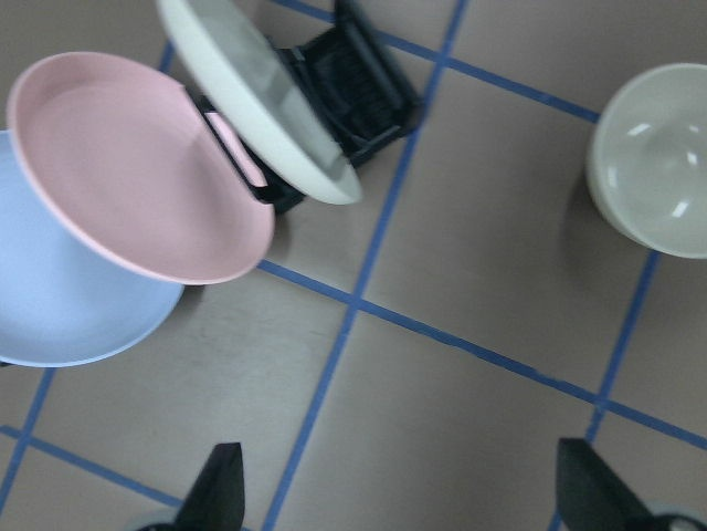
What is the distance between the camera and the spot at pixel (299,31)? Approx. 19.1 in
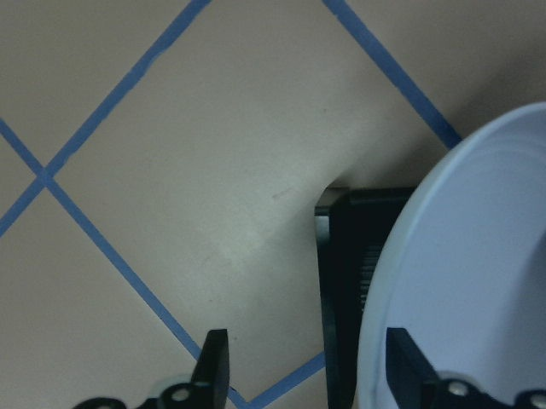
What is the distance between the camera and the spot at pixel (47,125)? Approx. 11.5 in
